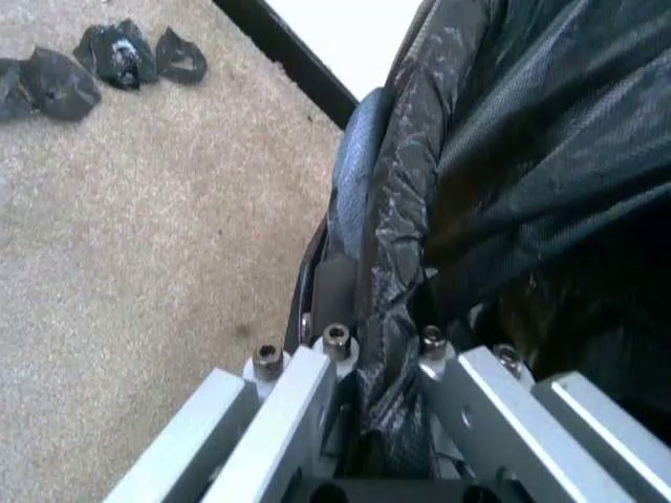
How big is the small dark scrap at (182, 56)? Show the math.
Actual size ~ 5.6 cm
Edge pixels: (167, 78), (191, 43)
Size in the image = sqrt((191 - 167)**2 + (78 - 43)**2) = 42 px
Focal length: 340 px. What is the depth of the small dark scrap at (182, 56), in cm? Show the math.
Distance from the camera = focal length * actual size / size in the image = 340 * 5.6 / 42 = 45.3 cm
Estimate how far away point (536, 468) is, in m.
0.06
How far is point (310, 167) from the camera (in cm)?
50.4
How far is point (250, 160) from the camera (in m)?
0.45
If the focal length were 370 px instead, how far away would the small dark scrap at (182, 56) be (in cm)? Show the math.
Distance from the camera = focal length * actual size / size in the image = 370 * 5.6 / 42 = 49.3 cm
